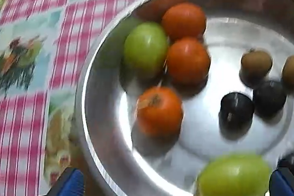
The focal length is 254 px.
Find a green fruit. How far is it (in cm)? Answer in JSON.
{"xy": [145, 50], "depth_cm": 20.1}
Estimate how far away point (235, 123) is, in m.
0.18
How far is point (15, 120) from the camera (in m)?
0.23
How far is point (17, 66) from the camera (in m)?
0.26
